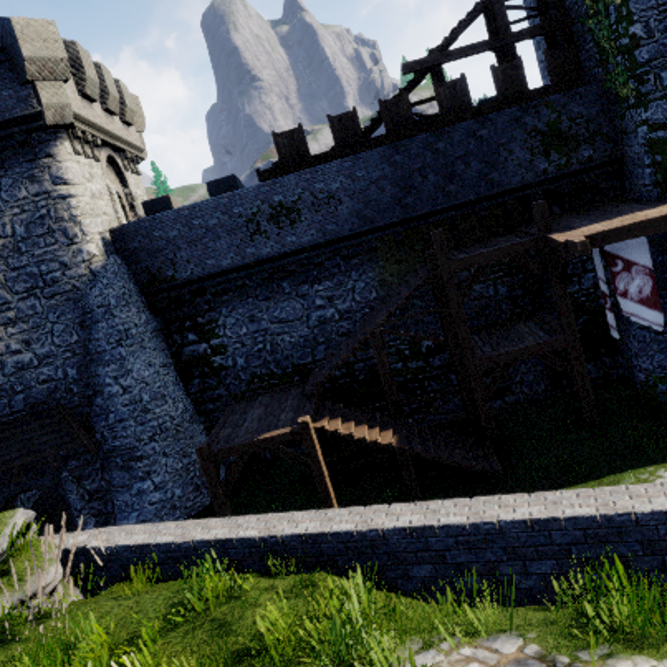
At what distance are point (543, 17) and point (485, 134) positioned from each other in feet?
20.0

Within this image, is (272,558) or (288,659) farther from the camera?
(272,558)

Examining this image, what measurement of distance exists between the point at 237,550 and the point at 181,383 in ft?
39.6

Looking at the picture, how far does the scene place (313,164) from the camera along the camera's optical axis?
1860 centimetres

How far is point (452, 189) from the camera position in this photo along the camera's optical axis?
17633 millimetres

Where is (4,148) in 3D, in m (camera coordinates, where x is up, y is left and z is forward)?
(5.99, 10.47, 16.41)

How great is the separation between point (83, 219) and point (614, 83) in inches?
692

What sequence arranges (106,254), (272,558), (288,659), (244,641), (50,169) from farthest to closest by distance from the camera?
1. (106,254)
2. (50,169)
3. (272,558)
4. (244,641)
5. (288,659)

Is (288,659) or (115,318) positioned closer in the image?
(288,659)

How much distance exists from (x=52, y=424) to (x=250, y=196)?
9.96 m

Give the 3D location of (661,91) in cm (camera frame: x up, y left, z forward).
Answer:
(709, -957, 1446)

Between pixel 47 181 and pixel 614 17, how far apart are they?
18235 mm

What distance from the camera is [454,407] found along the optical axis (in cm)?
2023

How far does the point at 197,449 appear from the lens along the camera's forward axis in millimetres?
15205

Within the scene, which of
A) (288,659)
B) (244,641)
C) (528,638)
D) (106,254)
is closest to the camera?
(528,638)

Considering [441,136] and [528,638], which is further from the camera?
[441,136]

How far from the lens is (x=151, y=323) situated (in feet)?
61.4

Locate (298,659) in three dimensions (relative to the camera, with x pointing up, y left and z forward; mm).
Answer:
(-3120, 329, 5647)

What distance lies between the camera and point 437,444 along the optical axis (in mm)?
15911

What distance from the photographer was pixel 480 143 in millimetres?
17165

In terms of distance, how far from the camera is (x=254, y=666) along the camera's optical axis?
227 inches

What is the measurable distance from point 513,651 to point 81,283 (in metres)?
16.5

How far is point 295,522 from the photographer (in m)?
8.02
